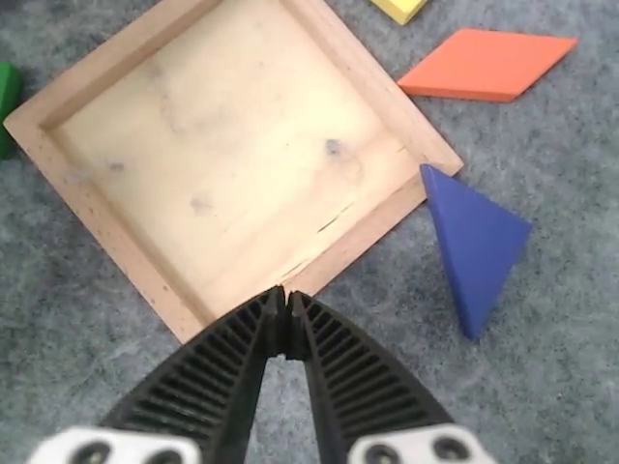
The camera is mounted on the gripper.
How far apart, point to point, are the spot at (200, 145) and the spot at (55, 429), in centimetres? Format: JSON

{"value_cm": 12.0}

How far off is the orange parallelogram from whoever took this picture, in centimetres? Format: JSON

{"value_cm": 17.5}

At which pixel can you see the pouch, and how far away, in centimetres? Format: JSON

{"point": null, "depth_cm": null}

If you stretched a string from the spot at (261, 43) straight to the spot at (79, 234), how long would it be, in centimetres? Format: JSON

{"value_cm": 10.4}

